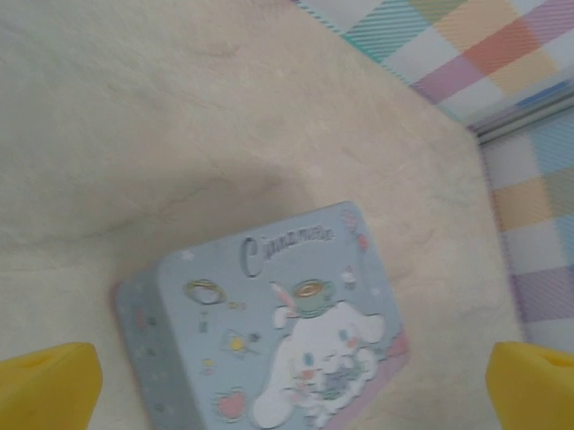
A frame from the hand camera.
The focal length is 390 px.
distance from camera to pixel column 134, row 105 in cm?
Around 28.5 cm
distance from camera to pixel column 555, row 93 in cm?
Around 70.2 cm
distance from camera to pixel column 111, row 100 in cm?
Around 27.4 cm
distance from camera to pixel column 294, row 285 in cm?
Around 23.4 cm
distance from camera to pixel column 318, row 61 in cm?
Around 46.8 cm
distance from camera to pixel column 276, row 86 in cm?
Around 40.1 cm
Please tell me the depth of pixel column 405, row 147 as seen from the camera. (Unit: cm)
Around 55.3 cm
